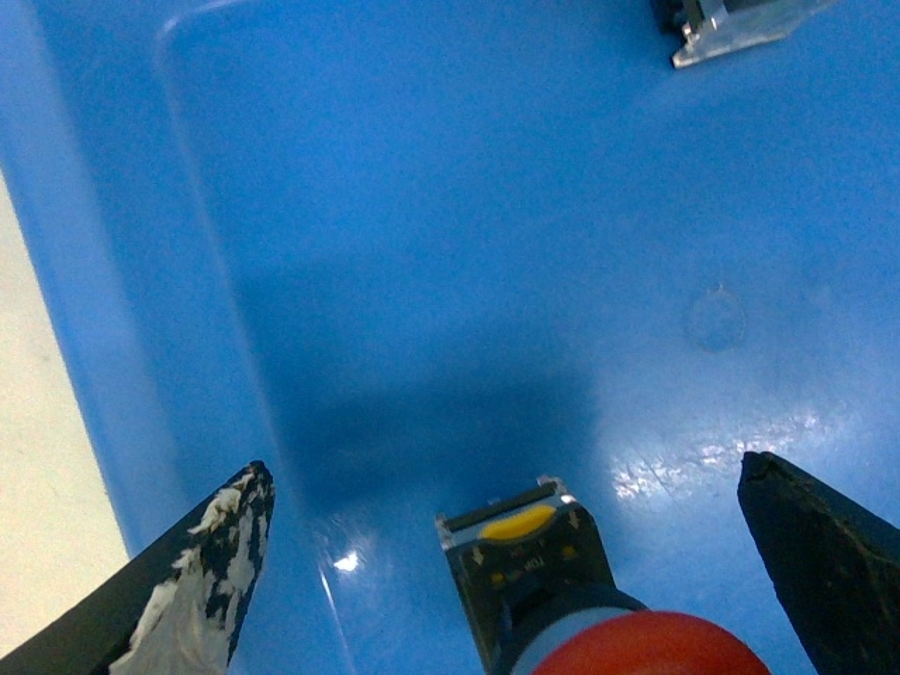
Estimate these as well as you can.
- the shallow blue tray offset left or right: 1.7 cm to the left
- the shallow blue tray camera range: 13.9 cm
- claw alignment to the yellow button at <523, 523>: 0.3 cm to the right, 1.2 cm down
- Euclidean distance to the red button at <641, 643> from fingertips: 3.7 cm
